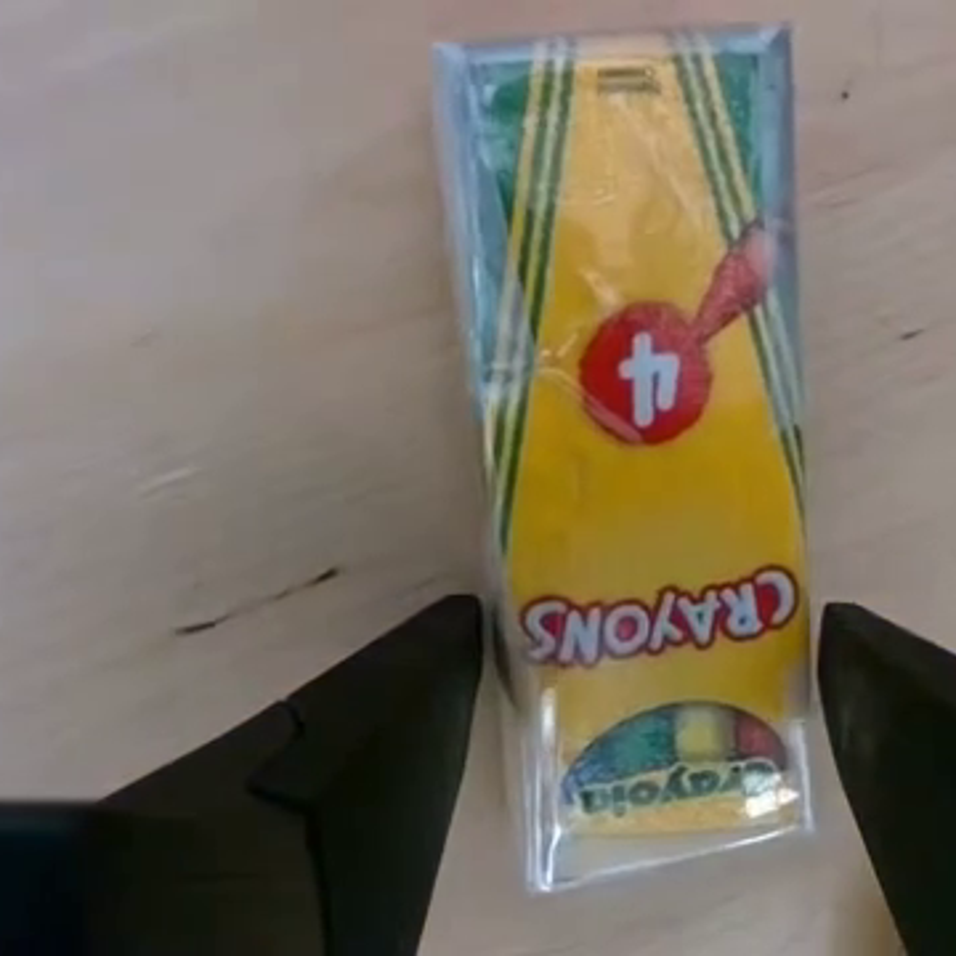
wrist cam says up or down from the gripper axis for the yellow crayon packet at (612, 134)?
up

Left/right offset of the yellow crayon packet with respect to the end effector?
left 0.5cm

